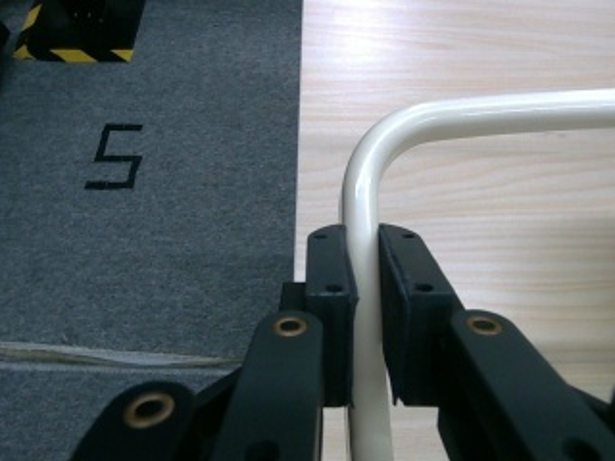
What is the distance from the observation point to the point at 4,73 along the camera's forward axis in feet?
3.928

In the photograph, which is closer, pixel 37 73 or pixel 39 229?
pixel 39 229

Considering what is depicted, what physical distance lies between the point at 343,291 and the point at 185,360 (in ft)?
2.833

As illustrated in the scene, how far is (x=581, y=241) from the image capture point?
0.901ft

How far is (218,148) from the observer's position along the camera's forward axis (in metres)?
1.084

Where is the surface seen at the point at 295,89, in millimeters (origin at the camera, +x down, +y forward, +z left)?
(-396, 1170, 33)

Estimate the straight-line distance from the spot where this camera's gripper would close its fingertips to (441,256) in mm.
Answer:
174

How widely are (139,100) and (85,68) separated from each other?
0.685ft

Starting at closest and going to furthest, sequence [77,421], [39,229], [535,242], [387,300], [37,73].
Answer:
[387,300]
[535,242]
[77,421]
[39,229]
[37,73]

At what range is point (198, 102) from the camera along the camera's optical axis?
1.149 metres

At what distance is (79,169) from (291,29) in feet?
2.382

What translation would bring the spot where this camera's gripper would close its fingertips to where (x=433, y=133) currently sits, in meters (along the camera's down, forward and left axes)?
(-0.037, 0.011, -0.023)

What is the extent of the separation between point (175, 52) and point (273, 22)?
0.312 metres

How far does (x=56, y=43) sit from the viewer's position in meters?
1.241

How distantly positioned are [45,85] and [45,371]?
78.6 cm

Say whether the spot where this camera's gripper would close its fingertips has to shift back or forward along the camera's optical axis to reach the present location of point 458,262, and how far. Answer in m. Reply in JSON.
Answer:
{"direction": "forward", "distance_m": 0.156}

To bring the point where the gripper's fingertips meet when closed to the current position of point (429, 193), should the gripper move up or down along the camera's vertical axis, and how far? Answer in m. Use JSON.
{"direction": "up", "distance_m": 0.034}

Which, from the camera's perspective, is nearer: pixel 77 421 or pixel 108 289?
pixel 77 421

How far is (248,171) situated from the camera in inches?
41.49

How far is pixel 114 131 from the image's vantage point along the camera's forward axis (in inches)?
43.63

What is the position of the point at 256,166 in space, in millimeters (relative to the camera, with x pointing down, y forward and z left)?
(-163, 1061, 127)

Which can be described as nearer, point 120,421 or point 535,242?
point 120,421

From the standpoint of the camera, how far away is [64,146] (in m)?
1.090

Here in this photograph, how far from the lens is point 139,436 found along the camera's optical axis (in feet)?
0.170

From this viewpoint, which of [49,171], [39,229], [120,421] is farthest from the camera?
[49,171]

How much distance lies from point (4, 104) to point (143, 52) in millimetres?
389

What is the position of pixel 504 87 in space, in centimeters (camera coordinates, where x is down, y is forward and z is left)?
(-11.8, 33.4, -16.2)
